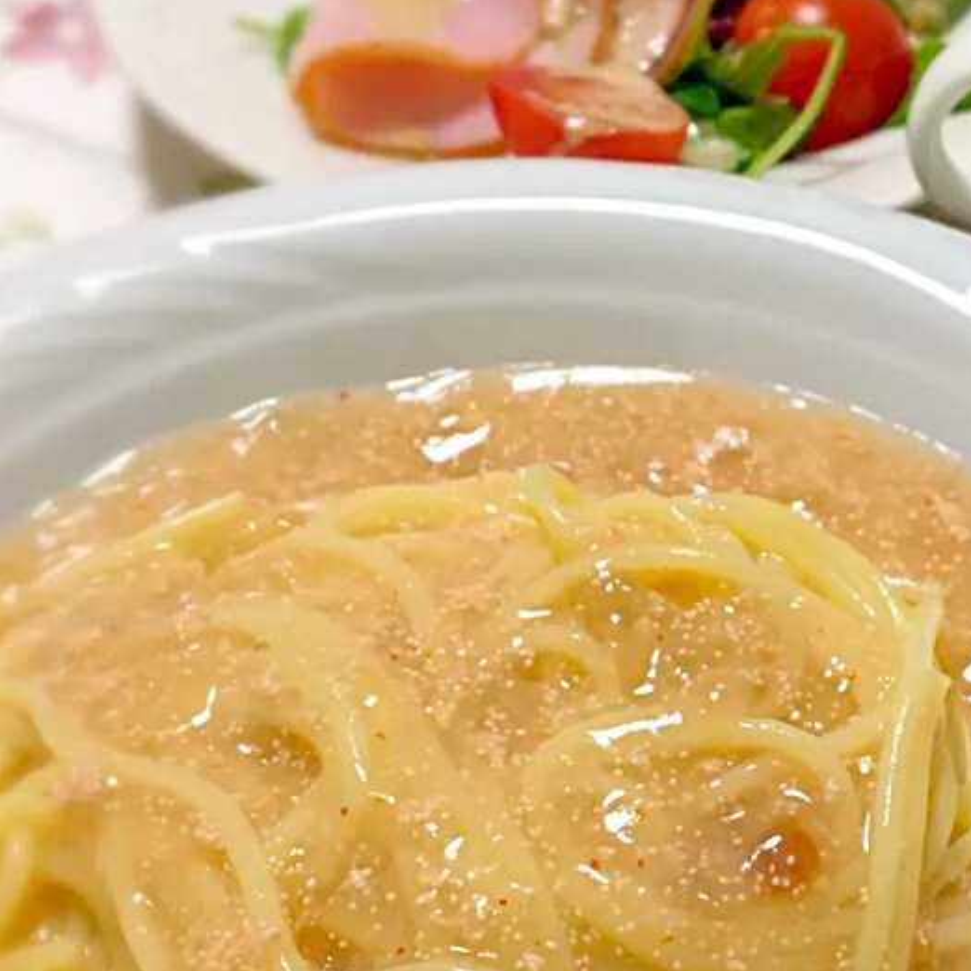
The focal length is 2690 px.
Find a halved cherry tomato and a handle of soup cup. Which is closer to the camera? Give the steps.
Halved cherry tomato: pixel (586, 114), depth ~ 44.2 cm
Handle of soup cup: pixel (958, 84), depth ~ 39.4 cm
Depths: 39.4 < 44.2
Answer: handle of soup cup
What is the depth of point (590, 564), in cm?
36.7
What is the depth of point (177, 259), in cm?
38.6
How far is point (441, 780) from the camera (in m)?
0.348
